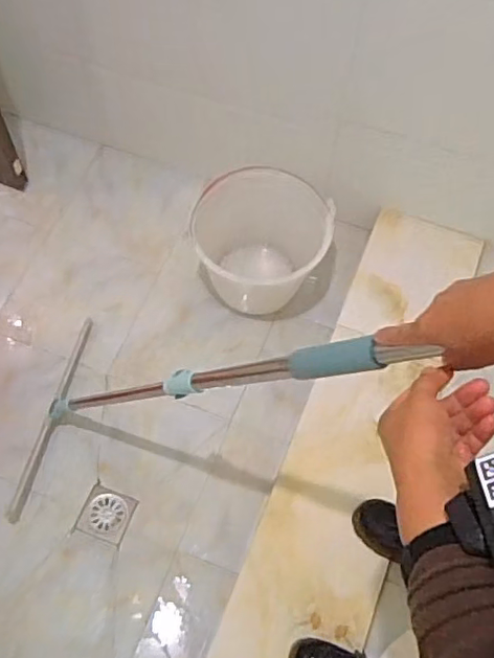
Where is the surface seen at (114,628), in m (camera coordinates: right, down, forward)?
(-0.256, 0.577, 1.109)

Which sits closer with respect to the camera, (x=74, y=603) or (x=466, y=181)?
(x=74, y=603)

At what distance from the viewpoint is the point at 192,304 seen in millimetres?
1443

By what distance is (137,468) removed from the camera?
1.28 meters

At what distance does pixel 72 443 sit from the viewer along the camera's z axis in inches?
50.21

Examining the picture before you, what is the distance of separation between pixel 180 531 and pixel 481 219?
0.95 metres

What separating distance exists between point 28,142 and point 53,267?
1.141 ft

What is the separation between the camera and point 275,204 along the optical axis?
4.823ft

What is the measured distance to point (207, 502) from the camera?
1268mm

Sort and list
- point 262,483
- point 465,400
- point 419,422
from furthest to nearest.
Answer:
point 262,483
point 465,400
point 419,422

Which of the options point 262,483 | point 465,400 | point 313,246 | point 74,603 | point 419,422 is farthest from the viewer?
point 313,246

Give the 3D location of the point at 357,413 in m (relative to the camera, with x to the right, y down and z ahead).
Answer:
(0.228, 0.186, 1.297)

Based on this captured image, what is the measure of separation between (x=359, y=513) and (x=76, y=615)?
0.57 metres

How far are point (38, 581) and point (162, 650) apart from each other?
0.901 feet

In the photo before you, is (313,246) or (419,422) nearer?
(419,422)

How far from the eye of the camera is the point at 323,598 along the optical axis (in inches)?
42.17

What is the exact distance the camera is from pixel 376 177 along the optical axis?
56.11 inches

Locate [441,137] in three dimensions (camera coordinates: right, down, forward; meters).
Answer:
(0.384, -0.371, 1.326)

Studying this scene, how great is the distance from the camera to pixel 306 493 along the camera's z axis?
1.16 m

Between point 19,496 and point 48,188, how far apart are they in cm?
78.3

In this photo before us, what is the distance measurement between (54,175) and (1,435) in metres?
0.70

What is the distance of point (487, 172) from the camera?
136.1 cm

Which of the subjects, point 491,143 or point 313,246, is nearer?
point 491,143
